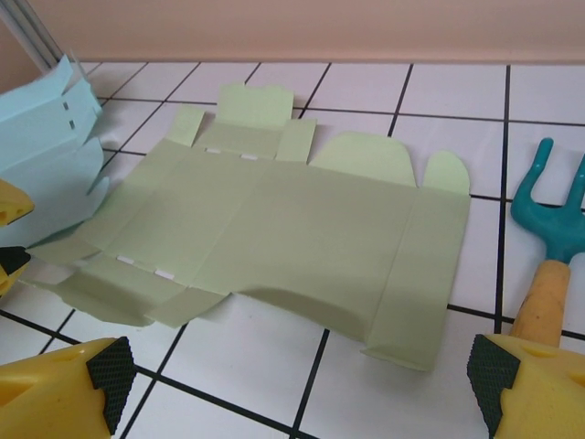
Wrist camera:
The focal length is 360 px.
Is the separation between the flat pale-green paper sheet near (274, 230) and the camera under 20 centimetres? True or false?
false
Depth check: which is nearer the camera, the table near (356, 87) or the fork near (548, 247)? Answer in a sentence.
The nearer to the camera, of the table near (356, 87) and the fork near (548, 247), is the fork.
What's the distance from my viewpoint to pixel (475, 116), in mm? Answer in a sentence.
The camera sees pixel (475, 116) at a depth of 340 millimetres.
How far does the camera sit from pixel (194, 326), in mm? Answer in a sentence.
In camera coordinates, pixel (194, 326) has a depth of 256 millimetres.
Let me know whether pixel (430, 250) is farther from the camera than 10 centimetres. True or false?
true
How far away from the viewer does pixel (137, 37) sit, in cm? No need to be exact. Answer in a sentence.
Pixel (137, 37) lies at roughly 58 centimetres from the camera.
